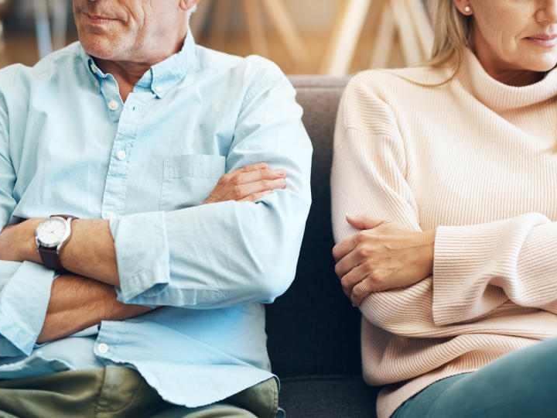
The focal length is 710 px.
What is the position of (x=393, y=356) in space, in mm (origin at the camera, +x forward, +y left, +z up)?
(1339, -218, -280)

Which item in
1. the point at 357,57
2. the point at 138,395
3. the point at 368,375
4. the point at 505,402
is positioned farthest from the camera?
the point at 357,57

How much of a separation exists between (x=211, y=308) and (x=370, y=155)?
0.45m

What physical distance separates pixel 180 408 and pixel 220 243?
0.90 feet

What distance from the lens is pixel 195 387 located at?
118 cm

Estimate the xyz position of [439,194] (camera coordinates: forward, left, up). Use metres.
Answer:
(1.41, -0.32, 0.03)

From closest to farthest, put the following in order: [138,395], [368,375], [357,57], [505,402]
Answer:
1. [505,402]
2. [138,395]
3. [368,375]
4. [357,57]

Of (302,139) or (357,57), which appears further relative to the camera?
(357,57)

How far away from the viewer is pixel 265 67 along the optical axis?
1.51 meters

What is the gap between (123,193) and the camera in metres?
1.37

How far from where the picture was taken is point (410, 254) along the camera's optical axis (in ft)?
4.27

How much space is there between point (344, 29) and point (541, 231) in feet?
7.08

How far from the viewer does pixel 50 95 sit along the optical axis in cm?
145

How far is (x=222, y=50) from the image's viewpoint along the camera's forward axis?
4.86 m

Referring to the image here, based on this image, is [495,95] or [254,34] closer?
[495,95]

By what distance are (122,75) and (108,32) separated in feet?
0.43

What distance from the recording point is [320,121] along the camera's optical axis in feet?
5.61

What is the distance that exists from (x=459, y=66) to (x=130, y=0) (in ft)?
2.41

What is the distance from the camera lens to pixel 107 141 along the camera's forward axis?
140cm

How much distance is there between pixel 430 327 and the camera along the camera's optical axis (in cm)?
129

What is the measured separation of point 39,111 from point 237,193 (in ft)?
1.48

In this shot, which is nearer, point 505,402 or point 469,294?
point 505,402

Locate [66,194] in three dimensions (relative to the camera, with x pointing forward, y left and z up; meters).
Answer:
(1.37, 0.40, 0.03)
